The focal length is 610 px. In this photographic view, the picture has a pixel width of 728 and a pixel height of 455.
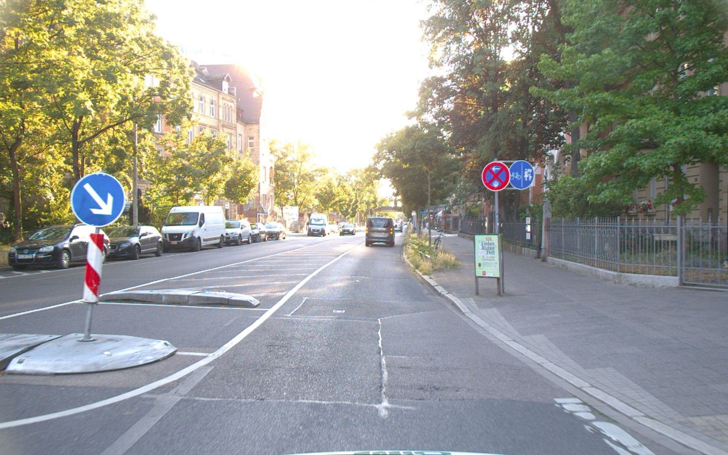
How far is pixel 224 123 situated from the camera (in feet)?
239

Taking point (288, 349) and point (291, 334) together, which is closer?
point (288, 349)

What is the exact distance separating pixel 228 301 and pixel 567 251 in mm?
11095

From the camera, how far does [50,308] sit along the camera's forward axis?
11.4m

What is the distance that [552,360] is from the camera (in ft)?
25.0

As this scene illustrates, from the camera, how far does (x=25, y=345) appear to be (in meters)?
8.15

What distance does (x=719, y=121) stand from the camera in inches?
556

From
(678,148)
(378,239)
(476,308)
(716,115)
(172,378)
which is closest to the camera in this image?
(172,378)

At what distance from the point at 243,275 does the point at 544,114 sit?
16.1 metres

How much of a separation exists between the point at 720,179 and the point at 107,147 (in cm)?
3022

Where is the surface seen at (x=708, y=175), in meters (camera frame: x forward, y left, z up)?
(22.40, -12.37, 1.67)

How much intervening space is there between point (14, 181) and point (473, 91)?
80.5 ft

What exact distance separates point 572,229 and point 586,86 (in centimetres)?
411

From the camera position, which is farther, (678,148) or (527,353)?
(678,148)

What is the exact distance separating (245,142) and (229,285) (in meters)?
66.7

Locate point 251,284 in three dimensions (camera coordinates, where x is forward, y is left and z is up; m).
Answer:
(15.55, 3.00, -1.48)

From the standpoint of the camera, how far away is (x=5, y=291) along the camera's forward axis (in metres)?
14.9

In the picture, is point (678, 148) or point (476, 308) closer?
point (476, 308)

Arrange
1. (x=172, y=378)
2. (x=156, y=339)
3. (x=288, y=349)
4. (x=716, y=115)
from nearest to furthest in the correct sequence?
(x=172, y=378) < (x=288, y=349) < (x=156, y=339) < (x=716, y=115)

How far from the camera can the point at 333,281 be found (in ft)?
56.3

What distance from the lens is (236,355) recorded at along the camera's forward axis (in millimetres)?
7534

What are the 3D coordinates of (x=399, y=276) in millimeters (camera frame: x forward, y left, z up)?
(19609, -953, -1623)

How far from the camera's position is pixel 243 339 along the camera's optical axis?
850cm
